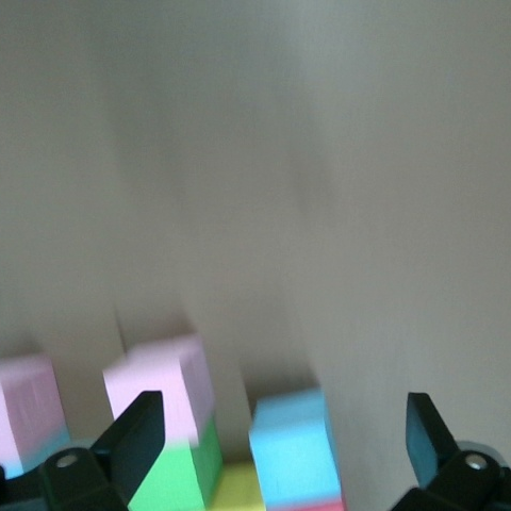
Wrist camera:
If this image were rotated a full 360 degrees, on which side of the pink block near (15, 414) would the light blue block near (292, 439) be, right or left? right
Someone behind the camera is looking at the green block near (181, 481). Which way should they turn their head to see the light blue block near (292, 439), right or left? right
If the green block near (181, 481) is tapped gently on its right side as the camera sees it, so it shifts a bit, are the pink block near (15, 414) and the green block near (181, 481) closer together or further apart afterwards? closer together
